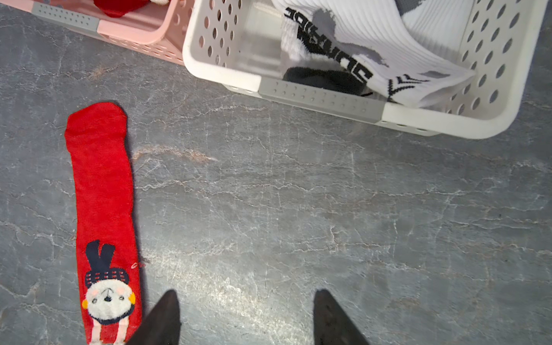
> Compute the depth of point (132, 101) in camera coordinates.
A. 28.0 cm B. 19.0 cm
A
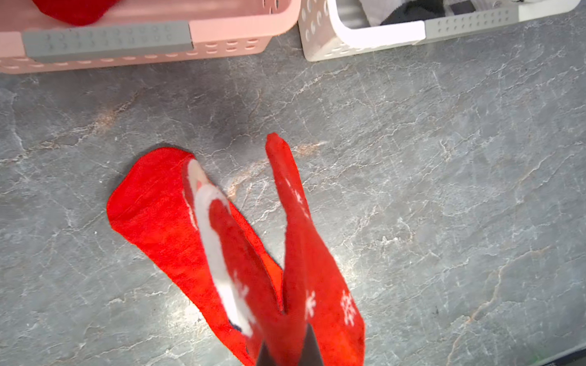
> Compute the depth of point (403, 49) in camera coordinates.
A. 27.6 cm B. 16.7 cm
A
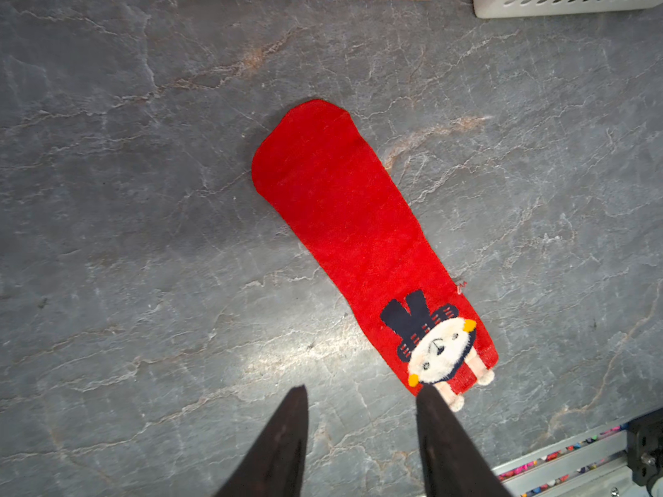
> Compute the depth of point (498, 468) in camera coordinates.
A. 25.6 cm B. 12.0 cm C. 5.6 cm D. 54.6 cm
A
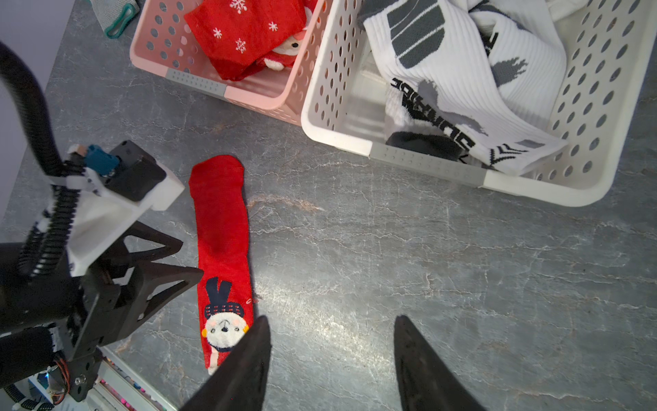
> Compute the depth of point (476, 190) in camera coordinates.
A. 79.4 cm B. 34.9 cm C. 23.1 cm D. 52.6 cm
C
